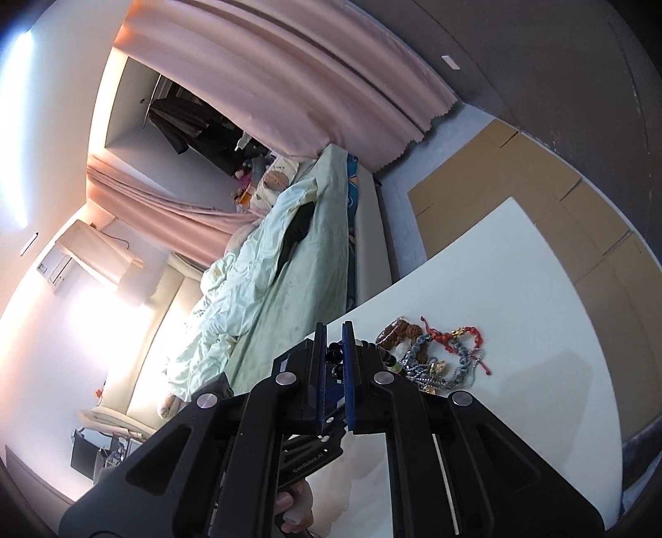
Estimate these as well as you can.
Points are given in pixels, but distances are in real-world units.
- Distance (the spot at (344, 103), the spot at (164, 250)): 2.37 m
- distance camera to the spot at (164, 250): 2.40 m
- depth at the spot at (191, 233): 2.19 m
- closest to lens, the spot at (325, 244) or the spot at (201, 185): the spot at (325, 244)
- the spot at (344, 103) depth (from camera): 1.33 m
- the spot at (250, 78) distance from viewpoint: 1.22 m
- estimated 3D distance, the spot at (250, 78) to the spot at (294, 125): 0.45 m
